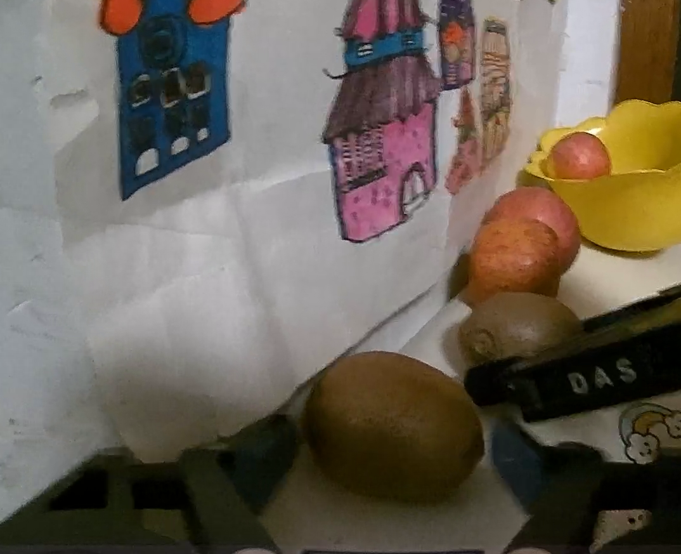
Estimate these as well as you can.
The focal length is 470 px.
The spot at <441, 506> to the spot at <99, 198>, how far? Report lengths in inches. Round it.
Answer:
It's about 6 inches.
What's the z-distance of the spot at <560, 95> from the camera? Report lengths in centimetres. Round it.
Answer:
The camera is 52 centimetres from the spot at <560, 95>.
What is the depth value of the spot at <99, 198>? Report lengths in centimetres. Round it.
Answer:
Depth: 9 centimetres.
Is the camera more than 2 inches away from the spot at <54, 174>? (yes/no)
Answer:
Yes
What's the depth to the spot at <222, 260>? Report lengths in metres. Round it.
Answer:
I'd estimate 0.13 metres.
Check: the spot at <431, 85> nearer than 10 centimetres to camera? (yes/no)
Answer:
No
